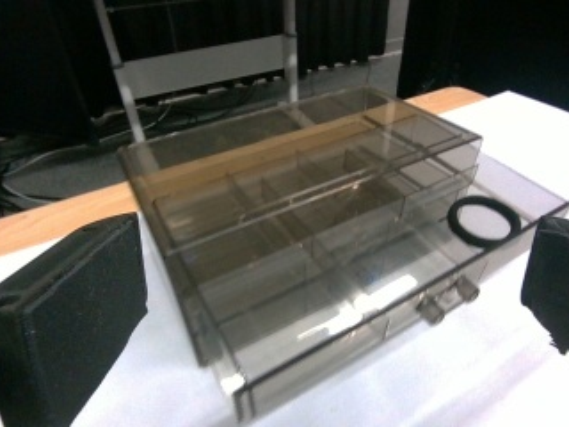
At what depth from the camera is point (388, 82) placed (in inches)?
90.45

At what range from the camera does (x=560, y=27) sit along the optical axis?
0.994 meters

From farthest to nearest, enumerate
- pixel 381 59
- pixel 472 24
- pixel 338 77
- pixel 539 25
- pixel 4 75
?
pixel 381 59
pixel 338 77
pixel 4 75
pixel 472 24
pixel 539 25

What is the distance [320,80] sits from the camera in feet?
7.751

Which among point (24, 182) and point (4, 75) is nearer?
point (4, 75)

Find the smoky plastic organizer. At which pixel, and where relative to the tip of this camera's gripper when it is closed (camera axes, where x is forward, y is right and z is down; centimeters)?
(303, 230), offset (12.3, -0.2, 0.4)

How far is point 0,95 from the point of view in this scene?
146.2 cm

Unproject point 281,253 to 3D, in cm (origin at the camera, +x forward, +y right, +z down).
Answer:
(23.1, -0.1, 2.4)

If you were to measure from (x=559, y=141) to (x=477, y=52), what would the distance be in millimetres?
980

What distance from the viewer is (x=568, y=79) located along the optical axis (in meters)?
1.004

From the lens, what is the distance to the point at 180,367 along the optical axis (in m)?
0.255

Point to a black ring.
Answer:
(482, 221)

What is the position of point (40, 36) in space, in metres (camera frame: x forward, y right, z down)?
(1.318, -0.829, -0.601)

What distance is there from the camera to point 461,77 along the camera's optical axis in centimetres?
137.3

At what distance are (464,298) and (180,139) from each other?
222 mm

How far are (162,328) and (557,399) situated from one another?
0.260m

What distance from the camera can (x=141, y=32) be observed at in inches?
61.64

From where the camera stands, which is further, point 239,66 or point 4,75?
point 239,66

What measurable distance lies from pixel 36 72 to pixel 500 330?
1.642 m
